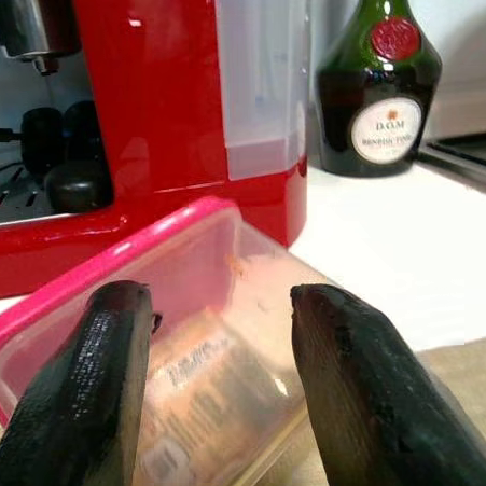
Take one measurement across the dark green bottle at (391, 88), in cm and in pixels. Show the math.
Real size ~ 9.7 cm
Opposite edges: (315, 88), (435, 88)
Apparent size = 435 - 315 = 120 px
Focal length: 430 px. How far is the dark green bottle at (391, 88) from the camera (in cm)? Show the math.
Depth = focal length * real size / apparent size = 430 * 9.7 / 120 = 34.8 cm
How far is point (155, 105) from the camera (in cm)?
22.9
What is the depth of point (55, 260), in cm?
25.7
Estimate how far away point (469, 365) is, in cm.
17.0
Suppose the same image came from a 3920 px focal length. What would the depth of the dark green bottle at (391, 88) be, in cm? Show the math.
Depth = focal length * real size / apparent size = 3920 * 9.7 / 120 = 316.9 cm
